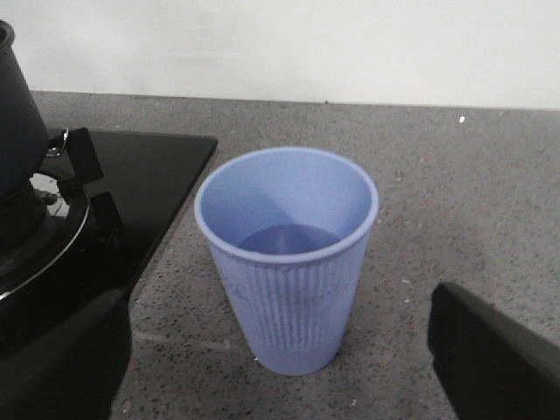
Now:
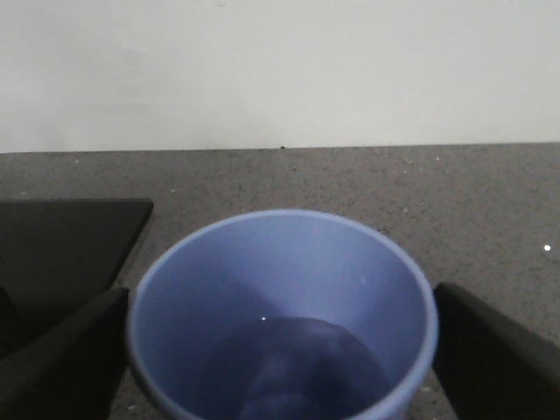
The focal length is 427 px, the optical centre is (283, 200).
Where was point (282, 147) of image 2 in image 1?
[326, 102]
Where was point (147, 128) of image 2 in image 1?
[214, 79]
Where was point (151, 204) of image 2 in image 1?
[216, 141]
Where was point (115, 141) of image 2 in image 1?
[187, 88]
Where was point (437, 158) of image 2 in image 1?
[462, 119]
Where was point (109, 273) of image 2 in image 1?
[185, 188]
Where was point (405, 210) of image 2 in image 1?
[421, 160]
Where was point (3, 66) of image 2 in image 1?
[104, 21]
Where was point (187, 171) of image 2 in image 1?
[245, 117]
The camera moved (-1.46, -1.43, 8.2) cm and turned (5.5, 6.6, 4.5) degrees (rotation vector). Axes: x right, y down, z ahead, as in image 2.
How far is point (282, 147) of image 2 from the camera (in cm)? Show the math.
Match in image 1: (326, 102)
Lens distortion: small
Corrected for the turn = (326, 102) rotated by (-5.5, -6.6, -4.5) degrees = (270, 144)
Parallax in x = 270 - 282 = -12 px
Pixels from centre = 270 - 283 = -13 px
Depth = (focal length · move right - pixels from centre · move ahead) / parallax = (427 · (-1.46) - (-13) · 8.2) / (-12) = (-623.42 - (-106.6)) / (-12) = -516.82 / (-12) = 43.1 cm
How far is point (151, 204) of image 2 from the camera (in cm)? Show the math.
Match in image 1: (216, 141)
Lens distortion: small
Corrected for the turn = (216, 141) rotated by (-5.5, -6.6, -4.5) degrees = (162, 189)
Parallax in y = 189 - 204 = -15 px
Pixels from centre = 189 - 200 = -11 px
Depth = (focal length · move down - pixels from centre · move ahead) / parallax = (427 · (-1.43) - (-11) · 8.2) / (-15) = (-610.61 - (-90.2)) / (-15) = -520.41 / (-15) = 34.7 cm
